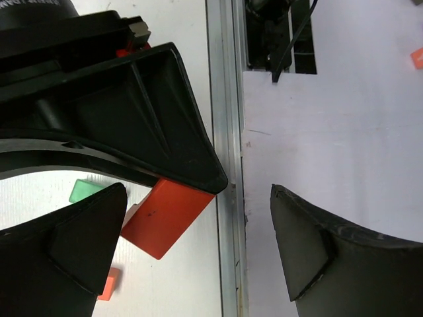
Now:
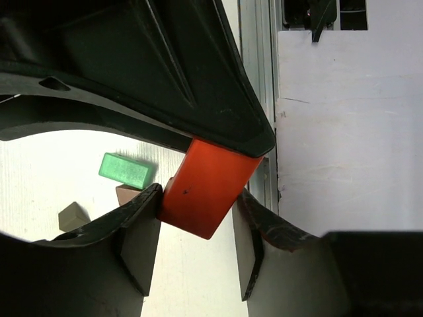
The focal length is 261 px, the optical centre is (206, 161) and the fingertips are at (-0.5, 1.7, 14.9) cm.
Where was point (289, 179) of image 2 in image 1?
[254, 204]
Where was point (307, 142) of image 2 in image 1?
[270, 170]
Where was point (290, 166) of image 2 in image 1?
[255, 192]
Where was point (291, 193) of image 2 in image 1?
[256, 217]
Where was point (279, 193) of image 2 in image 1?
[245, 218]
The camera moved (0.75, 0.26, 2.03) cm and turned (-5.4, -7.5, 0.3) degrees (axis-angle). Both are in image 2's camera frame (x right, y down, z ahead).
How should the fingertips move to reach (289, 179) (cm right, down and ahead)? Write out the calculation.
Same point in image 1: (254, 204)
Lens distortion: small
With the camera's turn undone = (254, 204) rotated by (5.4, 7.5, -0.3) degrees = (290, 180)
Disparity in x = 290 - 289 = 1 px, too small to triangulate
Depth: about 35.1 cm
Right of the camera: about 11.2 cm
Down from the camera: about 2.6 cm
From the fingertips = (right, down, depth) - fingertips = (11.2, 2.6, 35.1) - (-0.5, 1.7, 14.9) = (11.7, 0.9, 20.2) cm
Between the fingers? no
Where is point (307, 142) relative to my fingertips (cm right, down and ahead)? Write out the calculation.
Same point in image 1: (270, 170)
Lens distortion: small
With the camera's turn undone = (270, 170) rotated by (5.4, 7.5, -0.3) degrees = (308, 145)
Disparity in y = 145 - 142 = 3 px, too small to triangulate
Depth: about 35.0 cm
Right of the camera: about 13.7 cm
Down from the camera: about -2.5 cm
From the fingertips = (right, down, depth) - fingertips = (13.7, -2.5, 35.0) - (-0.5, 1.7, 14.9) = (14.2, -4.2, 20.1) cm
Between the fingers? no
